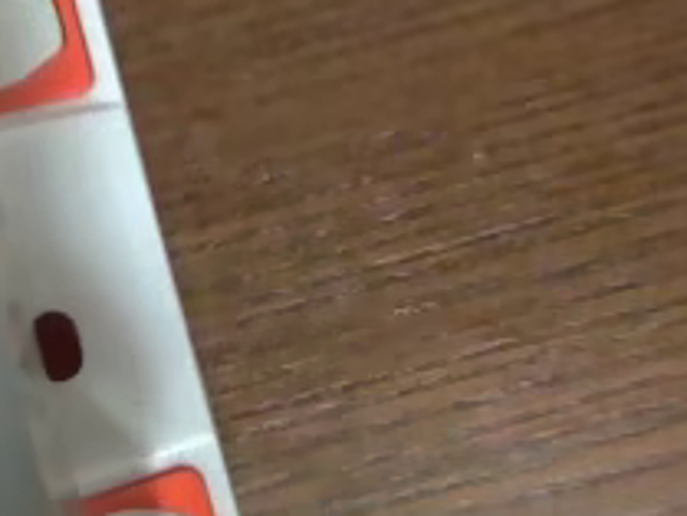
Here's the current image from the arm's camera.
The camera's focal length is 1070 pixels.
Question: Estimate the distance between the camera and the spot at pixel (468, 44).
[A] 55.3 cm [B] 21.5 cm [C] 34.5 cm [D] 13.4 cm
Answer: D

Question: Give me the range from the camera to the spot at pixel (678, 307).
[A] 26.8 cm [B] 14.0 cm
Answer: B

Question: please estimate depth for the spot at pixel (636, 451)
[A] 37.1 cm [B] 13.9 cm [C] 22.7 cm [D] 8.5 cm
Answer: B

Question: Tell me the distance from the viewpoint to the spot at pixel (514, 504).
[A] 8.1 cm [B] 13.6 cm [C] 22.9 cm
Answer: B

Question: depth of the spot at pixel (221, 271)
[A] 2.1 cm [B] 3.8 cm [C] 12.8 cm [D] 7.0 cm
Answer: C

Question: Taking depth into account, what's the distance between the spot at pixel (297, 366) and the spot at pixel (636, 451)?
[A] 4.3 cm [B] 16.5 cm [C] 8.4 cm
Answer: A

